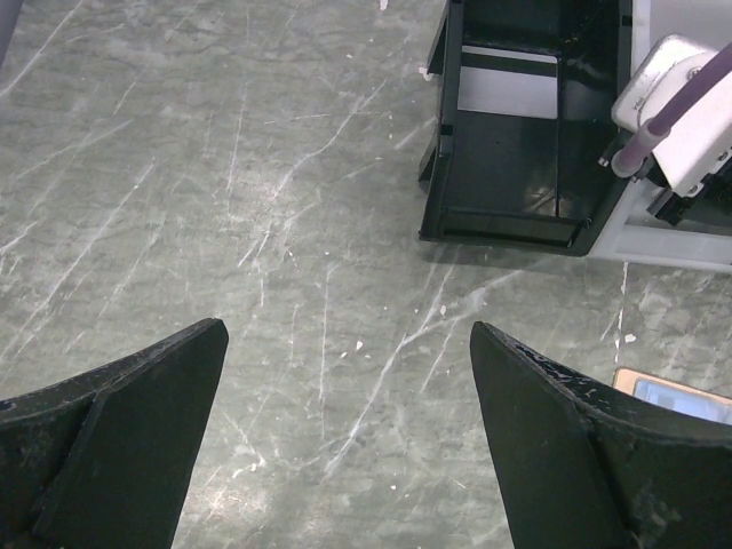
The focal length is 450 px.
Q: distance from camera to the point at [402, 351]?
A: Approx. 0.33 metres.
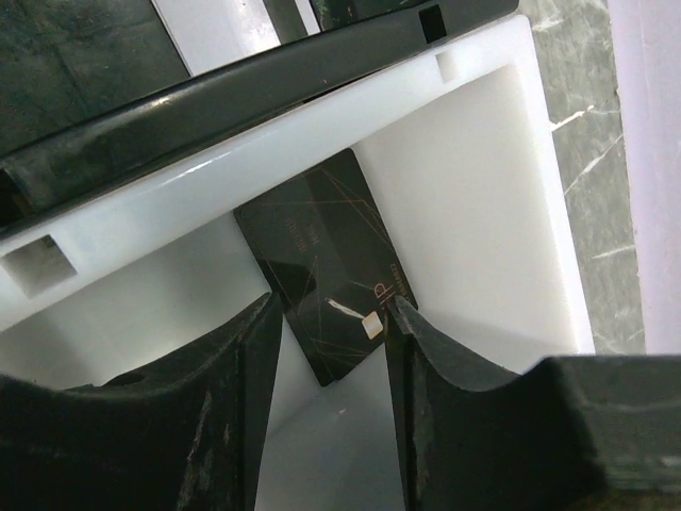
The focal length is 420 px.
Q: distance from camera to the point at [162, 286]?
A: Approx. 0.14 metres.
